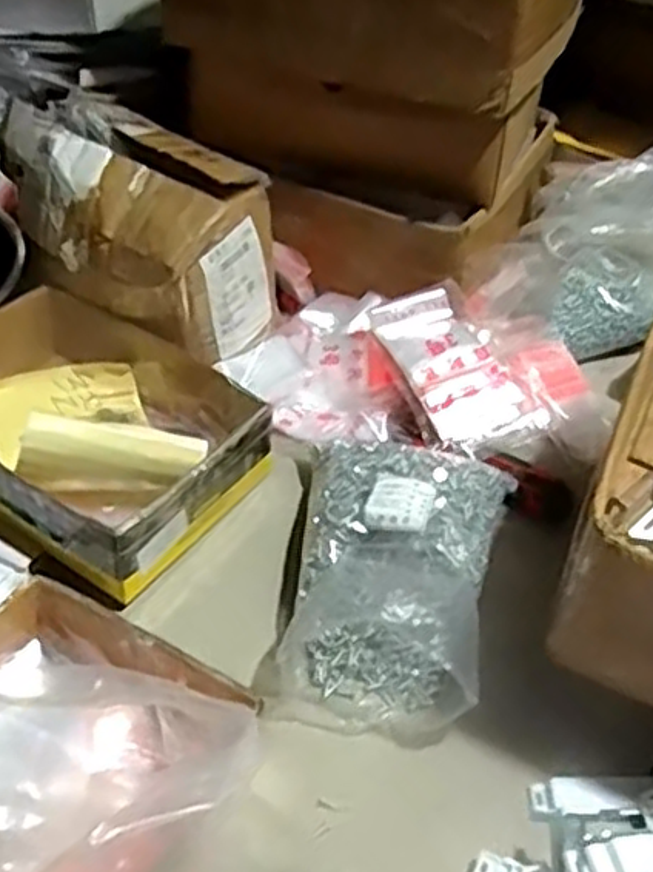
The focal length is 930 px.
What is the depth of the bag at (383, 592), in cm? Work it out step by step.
Edge pixels: (418, 445), (357, 731)
True span ≈ 20.4 cm
Span in pixels = √((418 − 357)² + (731 − 445)²) = 292 px
Depth = focal length × true span / span in pixels = 930 × 20.4 / 292 = 65.0 cm
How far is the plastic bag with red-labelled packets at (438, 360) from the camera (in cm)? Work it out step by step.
Edge pixels: (216, 367), (598, 397)
True span ≈ 33.6 cm
Span in pixels = √((598 − 216)² + (397 − 367)²) = 383 px
Depth = focal length × true span / span in pixels = 930 × 33.6 / 383 = 81.6 cm
